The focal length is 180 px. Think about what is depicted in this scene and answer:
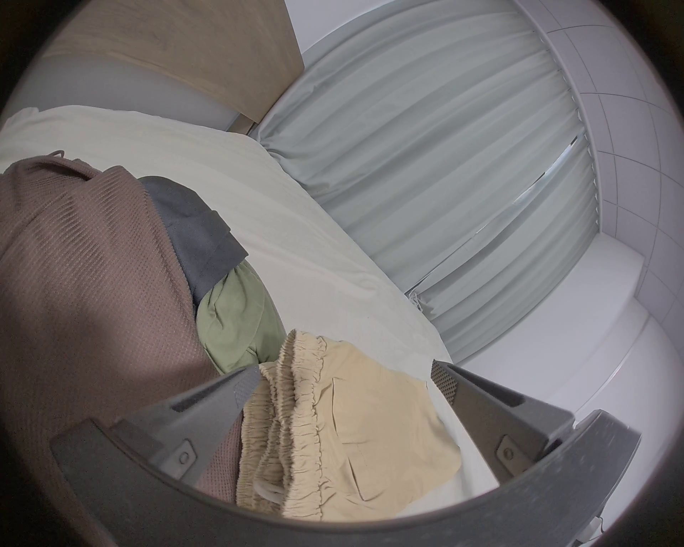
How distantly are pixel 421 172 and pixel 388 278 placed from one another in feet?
2.376

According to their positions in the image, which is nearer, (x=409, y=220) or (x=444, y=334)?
(x=409, y=220)

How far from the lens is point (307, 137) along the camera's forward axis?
828 mm

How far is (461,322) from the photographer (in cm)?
151.9

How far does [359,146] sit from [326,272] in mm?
813

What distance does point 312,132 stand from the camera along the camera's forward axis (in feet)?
2.680

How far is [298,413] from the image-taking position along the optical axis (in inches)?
3.95

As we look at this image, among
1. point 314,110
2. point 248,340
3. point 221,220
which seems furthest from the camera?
point 314,110

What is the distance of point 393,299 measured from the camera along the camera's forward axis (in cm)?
88.6

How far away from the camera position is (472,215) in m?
1.040

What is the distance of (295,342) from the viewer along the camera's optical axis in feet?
0.430

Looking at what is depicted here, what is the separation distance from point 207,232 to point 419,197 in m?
1.114

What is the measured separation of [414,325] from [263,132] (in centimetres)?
127.2

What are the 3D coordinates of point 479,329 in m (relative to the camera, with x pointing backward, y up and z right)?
(-1.512, -0.546, 1.352)

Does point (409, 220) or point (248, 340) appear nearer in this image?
point (248, 340)

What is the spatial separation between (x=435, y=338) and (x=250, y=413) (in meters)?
1.341

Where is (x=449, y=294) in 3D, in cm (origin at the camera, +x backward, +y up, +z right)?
(-134.3, -16.8, 85.3)

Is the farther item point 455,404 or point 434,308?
point 434,308

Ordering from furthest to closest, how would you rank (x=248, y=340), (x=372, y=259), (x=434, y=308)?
(x=434, y=308) > (x=372, y=259) > (x=248, y=340)

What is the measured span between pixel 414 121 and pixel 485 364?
2.283 metres

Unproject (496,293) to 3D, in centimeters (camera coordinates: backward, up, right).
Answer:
(-134.8, -17.6, 138.5)

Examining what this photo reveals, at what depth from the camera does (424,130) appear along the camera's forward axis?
818mm

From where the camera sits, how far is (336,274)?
0.483 meters
